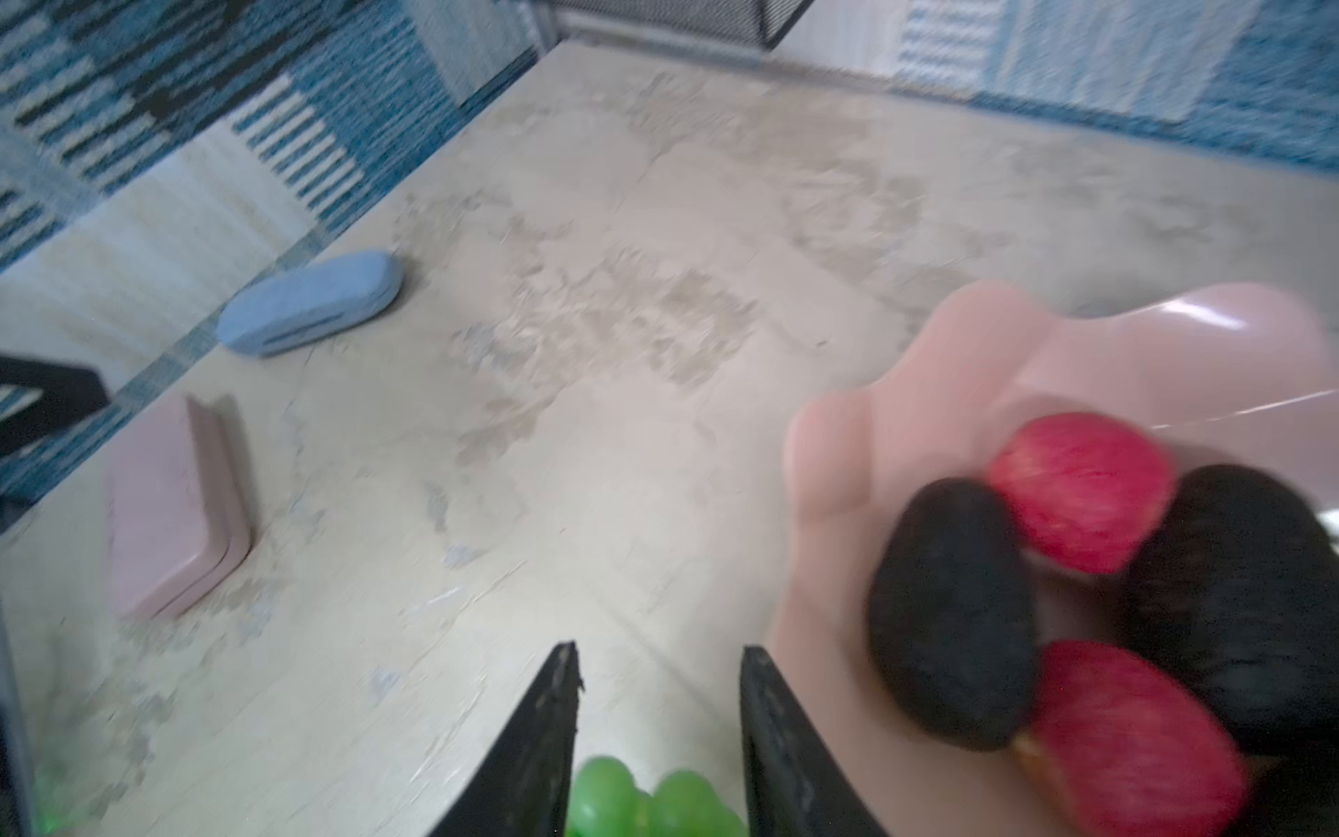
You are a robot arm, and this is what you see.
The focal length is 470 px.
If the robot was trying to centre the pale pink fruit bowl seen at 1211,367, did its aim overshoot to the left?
Yes
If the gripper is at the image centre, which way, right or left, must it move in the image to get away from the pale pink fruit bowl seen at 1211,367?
Left
